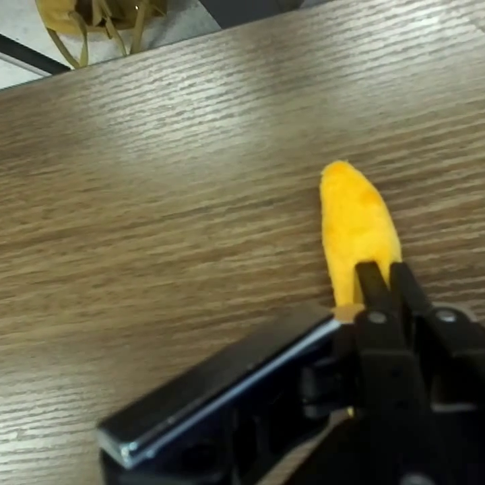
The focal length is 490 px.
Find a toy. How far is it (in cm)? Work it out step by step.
Pixel: (353, 215)
Edges: (323, 245), (396, 232)
Span in pixels = √((396 − 323)² + (245 − 232)²) = 74 px
Physical span ≈ 2.7 cm
Distance from the camera = focal length × physical span / span in pixels = 490 × 2.7 / 74 = 17.9 cm
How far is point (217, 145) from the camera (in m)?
0.199
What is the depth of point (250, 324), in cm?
20.7
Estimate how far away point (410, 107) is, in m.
0.188
